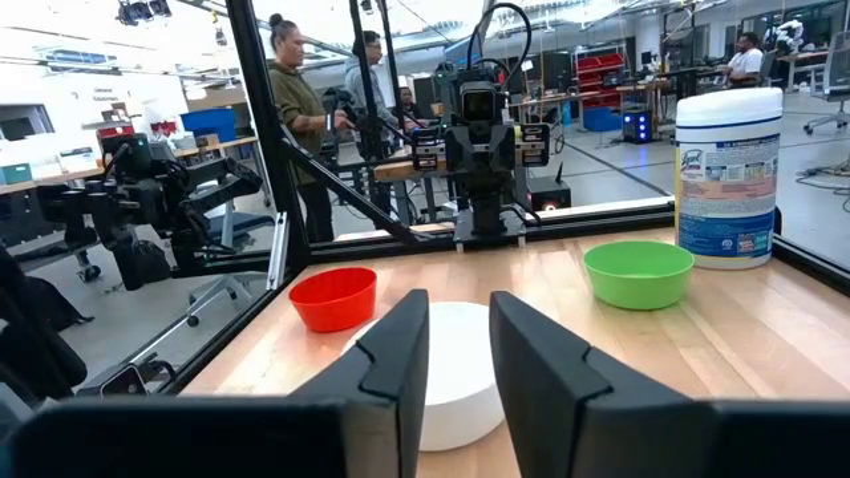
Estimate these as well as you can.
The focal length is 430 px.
Along the approach axis only, how far from the fingertips to the green bowl near <624, 279>?
33.1 centimetres

In the left-right direction, how far is the red bowl near <338, 311> from the fingers?
left by 11.7 centimetres

For alignment with the green bowl near <624, 279>, what lateral step should the arm take?
right by 21.1 centimetres

From the tips of the fingers, how far forward along the approach axis is the red bowl near <338, 311>?
37.4 centimetres

